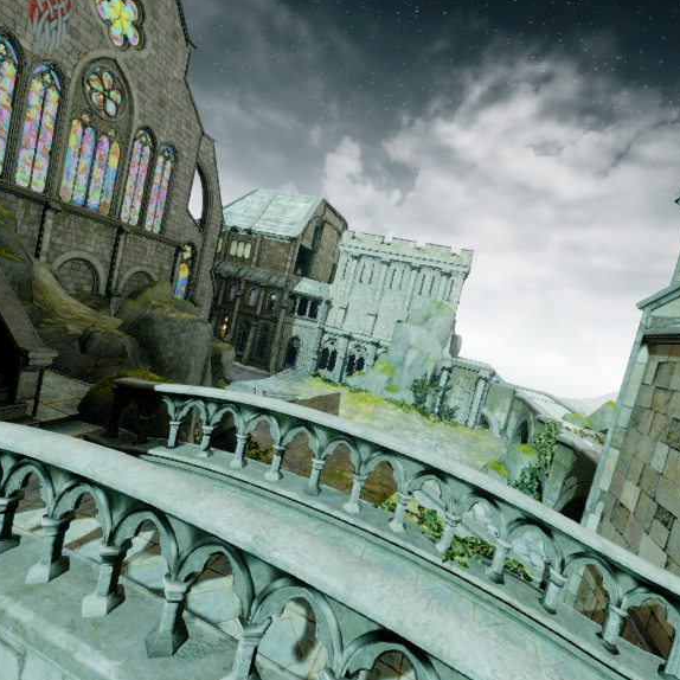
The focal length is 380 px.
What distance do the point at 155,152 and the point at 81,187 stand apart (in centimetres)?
976

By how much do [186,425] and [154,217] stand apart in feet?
82.6

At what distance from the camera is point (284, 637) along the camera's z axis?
355cm

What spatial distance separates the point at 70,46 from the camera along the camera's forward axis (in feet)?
66.4

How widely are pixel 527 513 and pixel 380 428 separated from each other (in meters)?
26.4

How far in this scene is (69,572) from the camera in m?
3.35

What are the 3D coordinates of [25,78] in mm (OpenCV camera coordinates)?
(-16043, -13301, 18634)

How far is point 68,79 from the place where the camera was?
67.4 feet

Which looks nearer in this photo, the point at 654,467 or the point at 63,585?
the point at 63,585

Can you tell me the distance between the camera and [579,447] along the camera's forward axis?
54.6 ft

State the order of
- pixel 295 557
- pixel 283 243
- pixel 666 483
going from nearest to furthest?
pixel 295 557 < pixel 666 483 < pixel 283 243

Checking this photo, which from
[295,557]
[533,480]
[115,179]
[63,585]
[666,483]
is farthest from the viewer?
[115,179]

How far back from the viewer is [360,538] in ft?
17.6

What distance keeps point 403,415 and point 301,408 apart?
29291 millimetres

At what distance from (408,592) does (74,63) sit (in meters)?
29.3

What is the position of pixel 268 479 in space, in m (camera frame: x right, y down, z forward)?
(-1.13, 2.17, 5.90)

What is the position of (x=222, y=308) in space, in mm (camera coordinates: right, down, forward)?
(-13344, -3542, 42141)

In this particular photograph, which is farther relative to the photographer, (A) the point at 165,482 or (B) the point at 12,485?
(B) the point at 12,485

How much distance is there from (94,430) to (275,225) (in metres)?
37.7

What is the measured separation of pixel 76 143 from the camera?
1290 inches

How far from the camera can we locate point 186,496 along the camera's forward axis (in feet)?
9.13

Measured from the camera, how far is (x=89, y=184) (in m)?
23.2

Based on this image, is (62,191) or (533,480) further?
(62,191)
